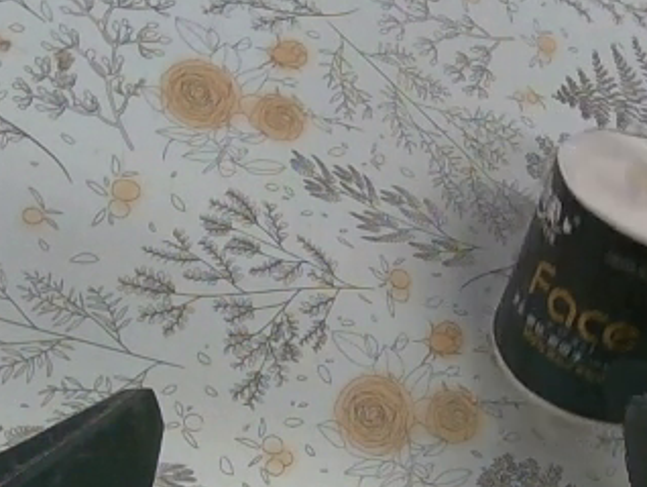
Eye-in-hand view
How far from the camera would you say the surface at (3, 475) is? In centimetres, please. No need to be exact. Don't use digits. Ten centimetres
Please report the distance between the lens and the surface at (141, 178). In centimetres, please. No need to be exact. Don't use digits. Thirty-nine centimetres
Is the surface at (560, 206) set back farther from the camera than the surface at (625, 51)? Nope
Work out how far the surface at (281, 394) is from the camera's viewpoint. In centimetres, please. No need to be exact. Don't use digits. Thirty-seven centimetres
